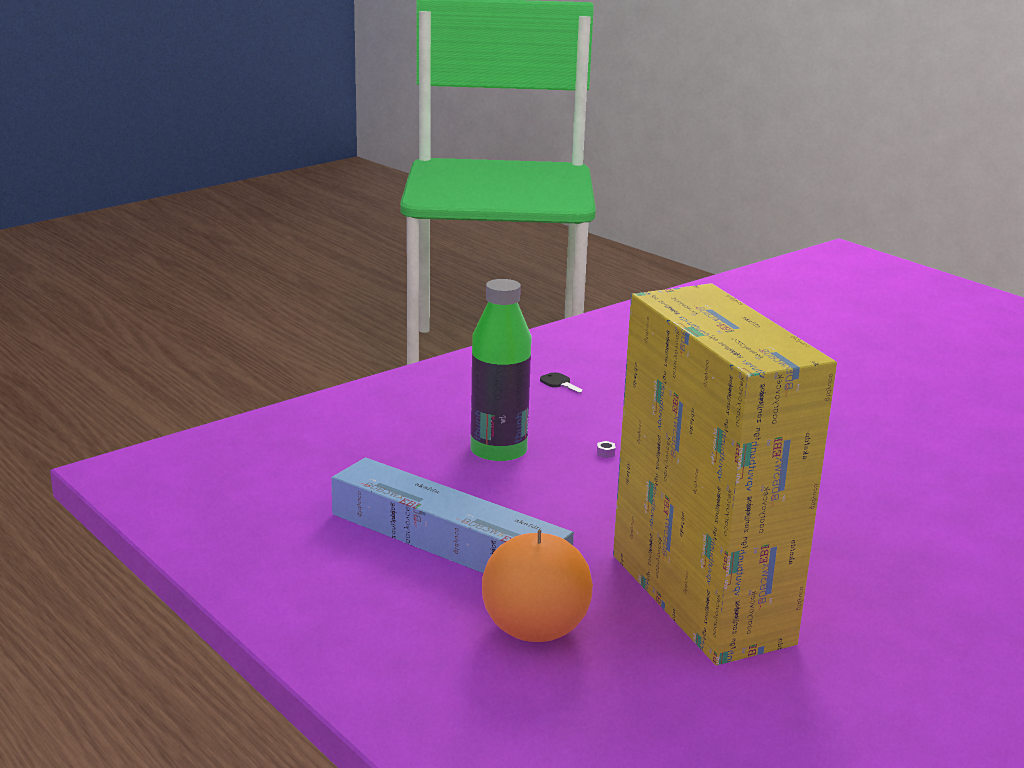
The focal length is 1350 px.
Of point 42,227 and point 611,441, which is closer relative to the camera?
point 611,441

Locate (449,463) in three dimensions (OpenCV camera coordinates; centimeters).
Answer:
(-5.6, 7.1, 121.7)

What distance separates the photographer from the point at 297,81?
4.821 meters

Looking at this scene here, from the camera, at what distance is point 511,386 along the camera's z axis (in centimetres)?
119.5

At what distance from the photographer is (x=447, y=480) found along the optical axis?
118.8 cm

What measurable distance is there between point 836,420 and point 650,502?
0.384 meters

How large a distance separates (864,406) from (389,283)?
263.6cm

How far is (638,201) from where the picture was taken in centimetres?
416.6

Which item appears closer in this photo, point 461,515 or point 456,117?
point 461,515

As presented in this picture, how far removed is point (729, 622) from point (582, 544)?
18.6cm

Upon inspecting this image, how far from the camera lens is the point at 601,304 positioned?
3771mm

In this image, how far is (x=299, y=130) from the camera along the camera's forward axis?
4895mm

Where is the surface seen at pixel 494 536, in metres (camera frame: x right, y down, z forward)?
(-0.013, 0.116, 1.033)

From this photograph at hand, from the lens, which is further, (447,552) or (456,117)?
(456,117)

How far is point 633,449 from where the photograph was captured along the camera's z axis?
3.349 ft

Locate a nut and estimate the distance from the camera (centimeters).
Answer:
[606,449], 123.2 centimeters

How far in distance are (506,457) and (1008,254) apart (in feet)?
8.133

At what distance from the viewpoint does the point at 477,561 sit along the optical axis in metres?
1.051
